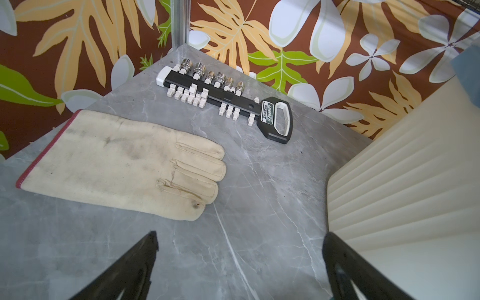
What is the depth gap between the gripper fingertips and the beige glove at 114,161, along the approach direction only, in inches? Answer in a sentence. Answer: Ignoring sideways offset, the beige glove at 114,161 is ahead of the fingertips along the gripper's axis by 5.9 inches.
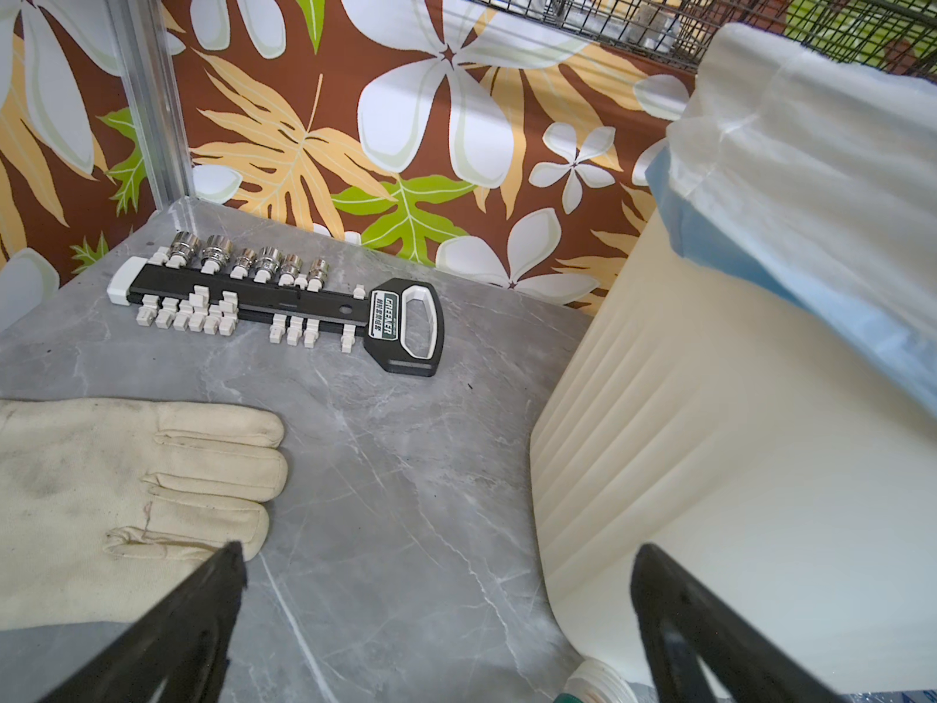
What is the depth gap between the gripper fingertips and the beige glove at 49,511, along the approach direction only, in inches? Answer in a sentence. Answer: Ignoring sideways offset, the beige glove at 49,511 is ahead of the fingertips along the gripper's axis by 4.5 inches.
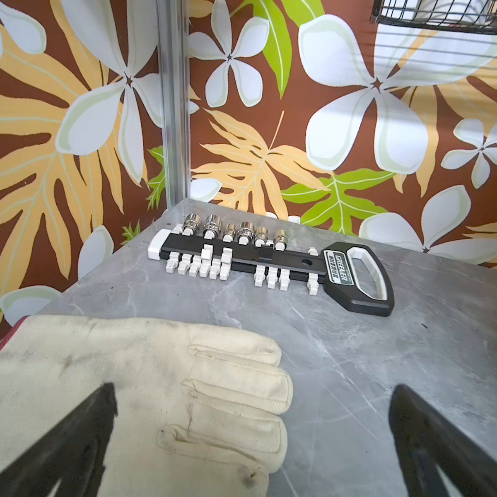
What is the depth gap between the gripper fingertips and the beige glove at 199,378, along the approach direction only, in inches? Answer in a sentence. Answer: Ignoring sideways offset, the beige glove at 199,378 is ahead of the fingertips along the gripper's axis by 3.8 inches.
